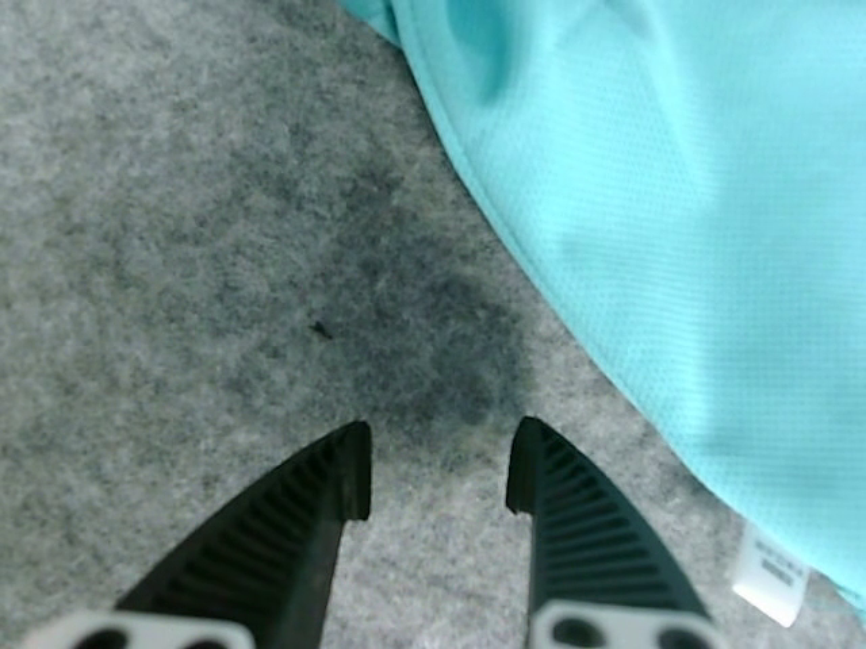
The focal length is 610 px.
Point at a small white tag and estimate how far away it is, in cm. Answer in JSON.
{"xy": [773, 575], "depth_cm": 13.9}
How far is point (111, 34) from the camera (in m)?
0.13
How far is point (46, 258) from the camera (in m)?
0.13
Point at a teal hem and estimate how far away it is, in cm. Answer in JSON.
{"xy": [535, 276], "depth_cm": 13.6}
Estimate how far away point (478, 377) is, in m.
0.14
